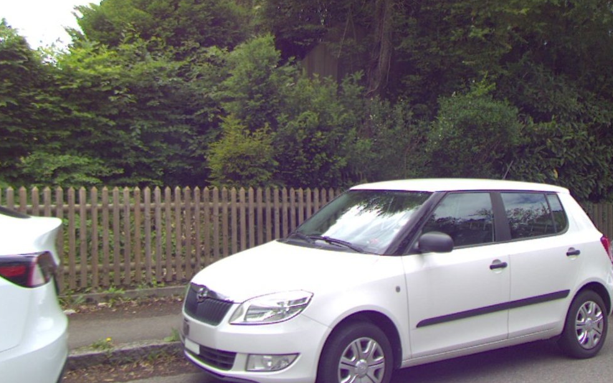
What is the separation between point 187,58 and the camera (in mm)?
9332

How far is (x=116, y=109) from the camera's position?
8204mm

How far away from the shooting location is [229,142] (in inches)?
292

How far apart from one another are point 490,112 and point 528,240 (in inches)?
163

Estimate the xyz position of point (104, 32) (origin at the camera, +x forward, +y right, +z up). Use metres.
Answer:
(9.16, -3.05, 2.32)

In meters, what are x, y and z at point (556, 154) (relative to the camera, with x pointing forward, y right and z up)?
(10.15, 4.11, 0.59)

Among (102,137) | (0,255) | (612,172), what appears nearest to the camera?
(0,255)

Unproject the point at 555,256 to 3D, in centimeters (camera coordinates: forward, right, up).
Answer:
(512, 206, -51)

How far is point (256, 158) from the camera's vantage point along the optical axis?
7.36 m

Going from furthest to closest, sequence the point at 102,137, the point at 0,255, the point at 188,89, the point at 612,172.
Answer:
1. the point at 612,172
2. the point at 188,89
3. the point at 102,137
4. the point at 0,255

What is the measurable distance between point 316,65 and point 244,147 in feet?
11.5

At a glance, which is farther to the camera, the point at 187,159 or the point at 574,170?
the point at 574,170

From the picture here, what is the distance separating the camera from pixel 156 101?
8331 millimetres

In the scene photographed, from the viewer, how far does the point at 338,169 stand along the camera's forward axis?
8.31 m

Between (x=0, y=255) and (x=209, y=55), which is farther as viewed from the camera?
(x=209, y=55)

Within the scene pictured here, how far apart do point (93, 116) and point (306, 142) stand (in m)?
2.70

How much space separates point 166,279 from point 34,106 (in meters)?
2.70

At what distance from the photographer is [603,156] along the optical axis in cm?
1074

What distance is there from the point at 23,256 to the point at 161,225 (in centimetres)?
449

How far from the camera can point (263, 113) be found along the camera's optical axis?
771cm

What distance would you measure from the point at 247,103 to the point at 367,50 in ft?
10.5

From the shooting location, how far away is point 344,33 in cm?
1029

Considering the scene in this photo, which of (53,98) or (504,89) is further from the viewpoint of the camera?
(504,89)
